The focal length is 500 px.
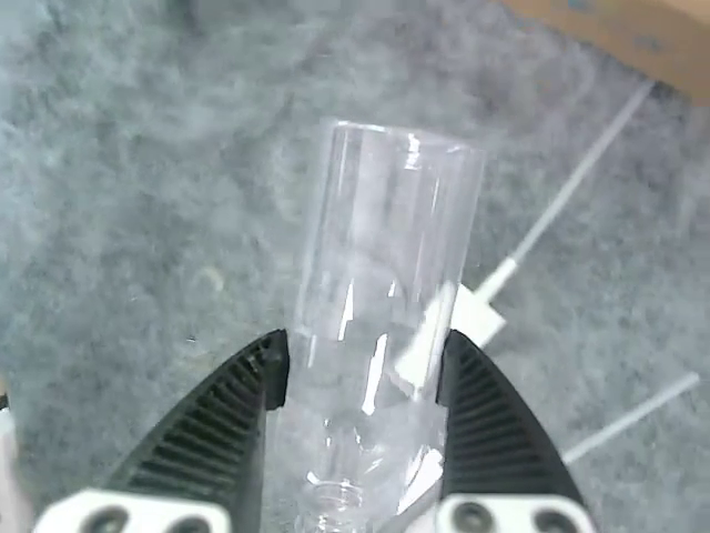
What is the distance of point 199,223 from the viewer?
0.180 metres

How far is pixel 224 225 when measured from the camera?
0.591 feet

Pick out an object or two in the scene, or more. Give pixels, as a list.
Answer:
- clear plastic bottle (388, 245)

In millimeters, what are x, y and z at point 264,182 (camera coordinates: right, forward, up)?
(-36, 177, 30)

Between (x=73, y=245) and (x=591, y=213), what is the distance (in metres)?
0.187

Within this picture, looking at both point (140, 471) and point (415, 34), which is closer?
point (140, 471)

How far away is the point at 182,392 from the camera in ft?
0.636

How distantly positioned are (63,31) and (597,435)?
239mm

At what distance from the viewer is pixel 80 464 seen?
0.660 ft

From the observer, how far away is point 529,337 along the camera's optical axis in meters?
0.184

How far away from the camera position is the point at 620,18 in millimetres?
140

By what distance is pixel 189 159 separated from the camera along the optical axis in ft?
0.577

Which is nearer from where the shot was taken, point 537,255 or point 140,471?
point 140,471

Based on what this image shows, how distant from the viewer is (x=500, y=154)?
0.173 metres

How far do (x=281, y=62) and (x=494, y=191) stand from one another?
8.5 cm

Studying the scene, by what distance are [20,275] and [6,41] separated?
8.2 cm

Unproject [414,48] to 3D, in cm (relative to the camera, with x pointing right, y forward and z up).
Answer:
(1.6, 16.7, 7.3)

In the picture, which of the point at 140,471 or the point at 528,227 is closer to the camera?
the point at 140,471
